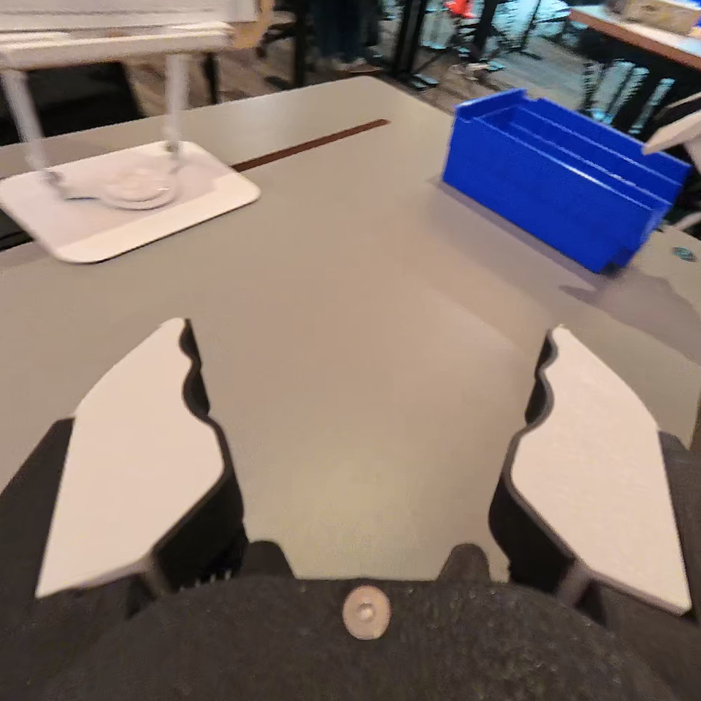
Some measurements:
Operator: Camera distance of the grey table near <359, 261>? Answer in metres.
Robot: 0.440 metres or so.
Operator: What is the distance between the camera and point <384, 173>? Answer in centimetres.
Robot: 57.6 centimetres from the camera.
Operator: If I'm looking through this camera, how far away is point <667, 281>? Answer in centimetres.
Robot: The camera is 51.2 centimetres from point <667, 281>.
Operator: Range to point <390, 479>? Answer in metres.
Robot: Around 0.290 metres.
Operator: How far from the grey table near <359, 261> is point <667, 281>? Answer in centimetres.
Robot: Roughly 43.4 centimetres.
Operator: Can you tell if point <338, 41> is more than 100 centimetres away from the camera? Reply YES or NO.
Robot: YES
